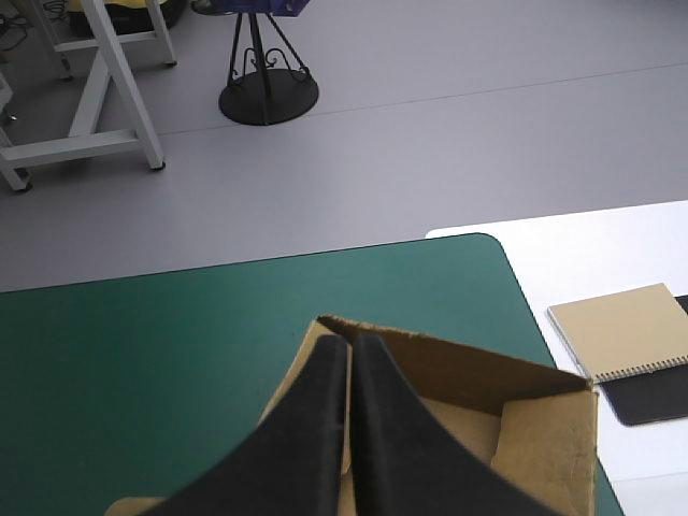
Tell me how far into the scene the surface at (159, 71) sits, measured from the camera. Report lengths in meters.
2.66
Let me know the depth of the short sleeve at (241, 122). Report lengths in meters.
No short sleeve in view
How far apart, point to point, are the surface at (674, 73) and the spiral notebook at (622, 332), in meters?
2.00
